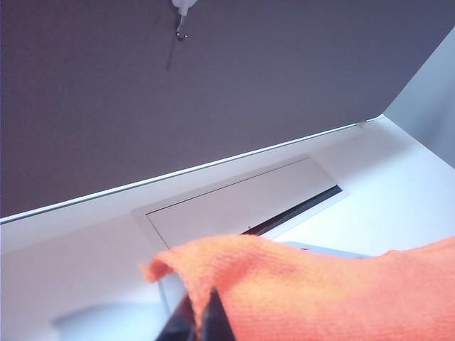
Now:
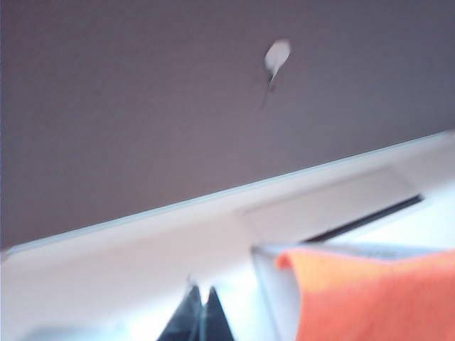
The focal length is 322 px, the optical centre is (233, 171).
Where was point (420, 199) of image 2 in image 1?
[339, 190]
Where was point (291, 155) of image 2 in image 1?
[205, 140]
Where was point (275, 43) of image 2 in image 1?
out of view
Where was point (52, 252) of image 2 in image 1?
out of view
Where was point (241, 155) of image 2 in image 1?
[139, 137]
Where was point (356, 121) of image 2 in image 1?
[277, 103]
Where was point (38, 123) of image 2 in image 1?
out of view
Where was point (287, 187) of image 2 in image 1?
[201, 180]
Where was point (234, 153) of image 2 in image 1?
[129, 132]
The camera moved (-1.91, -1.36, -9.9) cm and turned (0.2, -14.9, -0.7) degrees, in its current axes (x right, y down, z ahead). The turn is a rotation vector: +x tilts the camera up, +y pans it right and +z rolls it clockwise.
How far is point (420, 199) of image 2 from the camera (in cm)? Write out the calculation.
Same point in image 1: (339, 190)
Lens distortion: small
With the camera's turn undone = (339, 190) rotated by (-0.2, 14.9, 0.7) degrees = (443, 196)
Shift in x = 443 - 420 = 23 px
Pixels from centre = 443 - 233 = 210 px
Depth = (focal length * move right - pixels from centre * move ahead) / shift = (322 * (-1.91) - 210 * (-9.9)) / 23 = (-615.02 - (-2079)) / 23 = 1463.98 / 23 = 63.7 cm
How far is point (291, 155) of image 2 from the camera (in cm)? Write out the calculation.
Same point in image 1: (205, 140)
Lens distortion: small
With the camera's turn undone = (205, 140) rotated by (-0.2, 14.9, 0.7) degrees = (290, 141)
Shift in y = 141 - 155 = -14 px
Pixels from centre = 141 - 171 = -30 px
Depth = (focal length * move down - pixels from centre * move ahead) / shift = (322 * (-1.36) - (-30) * (-9.9)) / (-14) = (-437.92 - 297) / (-14) = -734.92 / (-14) = 52.5 cm
